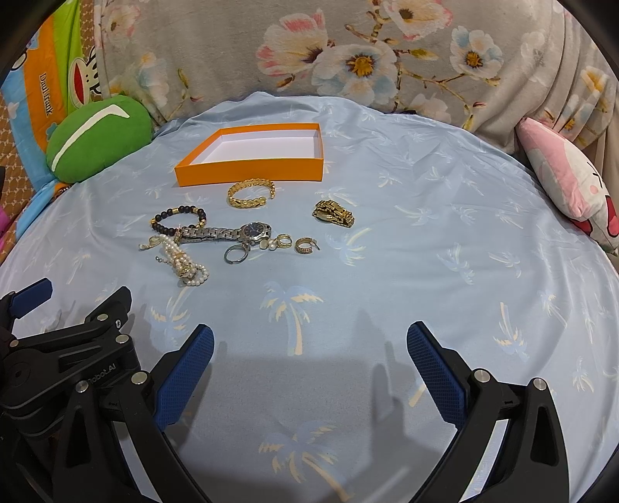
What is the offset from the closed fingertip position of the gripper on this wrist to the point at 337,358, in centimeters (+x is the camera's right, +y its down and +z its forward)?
(1.5, 2.3, 0.8)

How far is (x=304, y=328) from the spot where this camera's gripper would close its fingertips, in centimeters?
2.4

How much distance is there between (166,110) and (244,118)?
0.939 ft

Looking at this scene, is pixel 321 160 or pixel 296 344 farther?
pixel 321 160

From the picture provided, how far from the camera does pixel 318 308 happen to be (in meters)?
0.163

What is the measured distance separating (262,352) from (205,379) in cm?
4.0

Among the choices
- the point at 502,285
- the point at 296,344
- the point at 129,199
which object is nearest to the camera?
the point at 296,344

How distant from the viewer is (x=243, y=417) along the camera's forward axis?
0.356ft

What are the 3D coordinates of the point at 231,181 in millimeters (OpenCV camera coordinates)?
(-107, -108, 302)

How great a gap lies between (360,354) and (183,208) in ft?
0.795

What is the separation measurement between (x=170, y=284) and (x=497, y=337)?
26.8 centimetres

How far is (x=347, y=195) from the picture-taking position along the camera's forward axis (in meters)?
0.278

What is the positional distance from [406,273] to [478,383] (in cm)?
13.4

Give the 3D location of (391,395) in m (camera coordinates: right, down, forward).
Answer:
(0.047, 0.079, 0.119)

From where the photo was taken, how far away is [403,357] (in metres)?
0.136

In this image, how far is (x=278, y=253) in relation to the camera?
7.96 inches

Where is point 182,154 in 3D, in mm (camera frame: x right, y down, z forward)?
(-254, -208, 392)

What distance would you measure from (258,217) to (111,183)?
14.67 inches

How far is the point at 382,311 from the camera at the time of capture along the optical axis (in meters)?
0.161

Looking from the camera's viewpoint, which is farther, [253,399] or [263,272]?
[263,272]

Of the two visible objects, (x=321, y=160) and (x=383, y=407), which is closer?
(x=383, y=407)

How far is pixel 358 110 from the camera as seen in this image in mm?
461

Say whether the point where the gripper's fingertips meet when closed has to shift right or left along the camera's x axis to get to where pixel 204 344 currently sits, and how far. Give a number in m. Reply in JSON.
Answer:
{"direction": "left", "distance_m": 0.050}

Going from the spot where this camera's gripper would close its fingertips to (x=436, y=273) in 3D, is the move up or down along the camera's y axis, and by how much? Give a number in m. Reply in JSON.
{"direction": "up", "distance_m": 0.025}

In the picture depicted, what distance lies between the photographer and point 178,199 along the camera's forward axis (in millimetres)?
273

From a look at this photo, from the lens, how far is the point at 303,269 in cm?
18.9

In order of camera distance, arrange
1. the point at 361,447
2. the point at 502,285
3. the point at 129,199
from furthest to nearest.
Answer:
1. the point at 129,199
2. the point at 502,285
3. the point at 361,447
